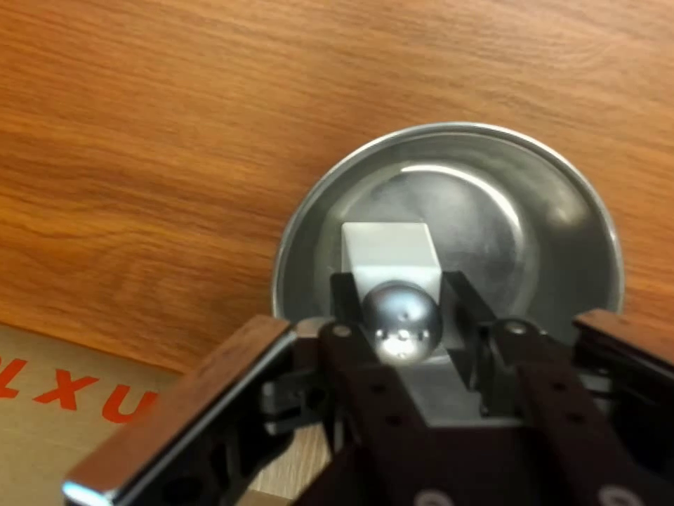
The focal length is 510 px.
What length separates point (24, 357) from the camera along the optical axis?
0.236m

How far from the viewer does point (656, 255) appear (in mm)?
228

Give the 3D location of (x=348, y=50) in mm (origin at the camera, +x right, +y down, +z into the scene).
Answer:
(4, -81, 208)

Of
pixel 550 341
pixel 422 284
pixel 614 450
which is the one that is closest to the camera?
pixel 614 450

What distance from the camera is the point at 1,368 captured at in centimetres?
23.2

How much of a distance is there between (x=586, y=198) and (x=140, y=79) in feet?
0.581

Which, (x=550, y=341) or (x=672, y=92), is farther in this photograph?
(x=672, y=92)

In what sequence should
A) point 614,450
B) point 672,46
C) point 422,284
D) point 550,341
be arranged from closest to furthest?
point 614,450
point 550,341
point 422,284
point 672,46

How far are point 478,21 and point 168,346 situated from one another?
0.638 ft

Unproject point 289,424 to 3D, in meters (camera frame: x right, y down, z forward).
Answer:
(-0.011, 0.041, 0.121)

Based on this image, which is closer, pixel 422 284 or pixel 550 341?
pixel 550 341

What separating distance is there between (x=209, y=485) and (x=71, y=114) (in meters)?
0.186

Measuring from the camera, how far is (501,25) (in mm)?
206

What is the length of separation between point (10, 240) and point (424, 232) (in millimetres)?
185

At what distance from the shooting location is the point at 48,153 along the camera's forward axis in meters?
0.219

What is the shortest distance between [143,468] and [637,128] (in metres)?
0.220

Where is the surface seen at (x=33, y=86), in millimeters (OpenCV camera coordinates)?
(-128, -70, 212)

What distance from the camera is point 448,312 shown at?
0.496ft

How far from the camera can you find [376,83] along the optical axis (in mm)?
211

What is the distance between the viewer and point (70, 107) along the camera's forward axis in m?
0.214

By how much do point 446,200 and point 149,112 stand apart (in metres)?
0.130

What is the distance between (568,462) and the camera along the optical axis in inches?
3.02

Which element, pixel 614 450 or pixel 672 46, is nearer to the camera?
pixel 614 450
